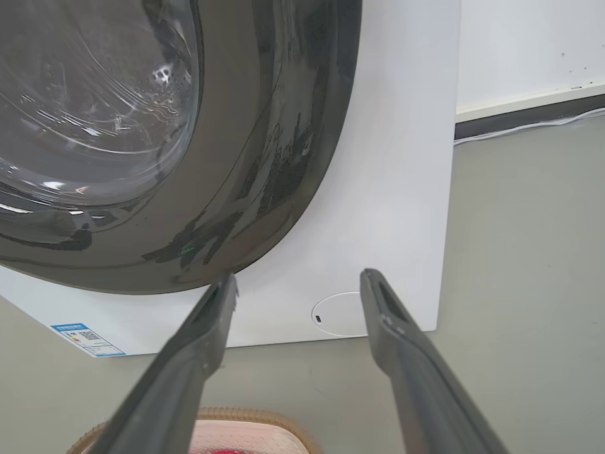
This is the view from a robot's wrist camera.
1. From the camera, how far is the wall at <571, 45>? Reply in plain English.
From where the picture was taken, the wall at <571, 45> is about 25.9 inches away.
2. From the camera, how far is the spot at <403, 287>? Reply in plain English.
From where the picture was taken, the spot at <403, 287> is about 13.5 inches away.
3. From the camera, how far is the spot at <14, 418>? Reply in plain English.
From where the picture was taken, the spot at <14, 418> is about 18.2 inches away.
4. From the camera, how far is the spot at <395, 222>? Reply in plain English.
From where the picture was taken, the spot at <395, 222> is about 11.0 inches away.
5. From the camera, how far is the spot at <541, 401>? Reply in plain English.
From where the picture was taken, the spot at <541, 401> is about 13.6 inches away.
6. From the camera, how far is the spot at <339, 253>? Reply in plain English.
From where the picture was taken, the spot at <339, 253> is about 12.1 inches away.
